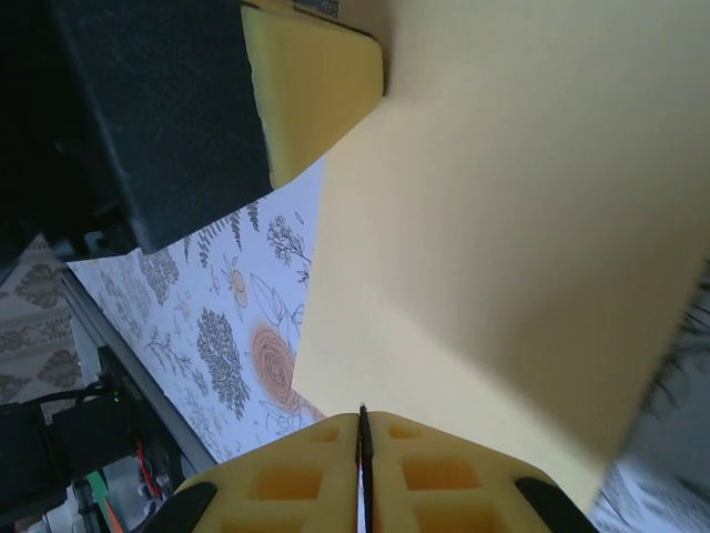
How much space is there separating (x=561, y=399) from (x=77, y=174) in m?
0.116

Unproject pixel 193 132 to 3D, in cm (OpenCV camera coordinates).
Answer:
(-3.1, -2.5, 8.2)

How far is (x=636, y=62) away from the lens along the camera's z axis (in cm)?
7.1

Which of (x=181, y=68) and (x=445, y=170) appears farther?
(x=445, y=170)

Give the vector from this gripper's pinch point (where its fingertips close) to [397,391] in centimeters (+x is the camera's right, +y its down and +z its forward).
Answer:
(1.1, 0.3, 4.1)

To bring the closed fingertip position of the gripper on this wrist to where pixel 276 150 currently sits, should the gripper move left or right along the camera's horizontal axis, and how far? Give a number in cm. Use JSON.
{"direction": "left", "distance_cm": 1.8}

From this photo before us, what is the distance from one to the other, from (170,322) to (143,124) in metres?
0.234

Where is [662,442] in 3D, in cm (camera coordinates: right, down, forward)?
(5.8, 3.3, 8.1)

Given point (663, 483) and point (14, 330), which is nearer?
point (663, 483)

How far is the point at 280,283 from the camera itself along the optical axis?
17.1cm

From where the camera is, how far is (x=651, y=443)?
0.271 feet

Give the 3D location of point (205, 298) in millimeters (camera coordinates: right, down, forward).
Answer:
(-82, 17, 232)

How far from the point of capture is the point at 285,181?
95mm

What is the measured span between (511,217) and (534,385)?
0.039 meters

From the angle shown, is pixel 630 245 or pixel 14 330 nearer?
pixel 630 245

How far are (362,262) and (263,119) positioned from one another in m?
0.058

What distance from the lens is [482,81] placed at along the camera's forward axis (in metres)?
0.091

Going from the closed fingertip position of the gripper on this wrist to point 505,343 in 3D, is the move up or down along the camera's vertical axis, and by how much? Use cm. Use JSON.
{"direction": "up", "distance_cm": 1.7}

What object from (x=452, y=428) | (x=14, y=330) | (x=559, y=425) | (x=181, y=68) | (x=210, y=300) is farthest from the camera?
(x=14, y=330)

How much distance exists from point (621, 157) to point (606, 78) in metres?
0.014

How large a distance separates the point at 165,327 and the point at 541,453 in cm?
26.5

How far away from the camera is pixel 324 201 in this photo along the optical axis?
0.457 feet

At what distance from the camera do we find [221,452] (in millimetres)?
273

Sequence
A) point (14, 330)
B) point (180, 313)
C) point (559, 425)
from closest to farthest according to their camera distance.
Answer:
point (559, 425) → point (180, 313) → point (14, 330)

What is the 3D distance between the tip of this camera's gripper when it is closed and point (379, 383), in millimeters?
47

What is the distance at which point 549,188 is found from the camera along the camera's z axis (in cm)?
8.6

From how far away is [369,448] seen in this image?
0.241 feet
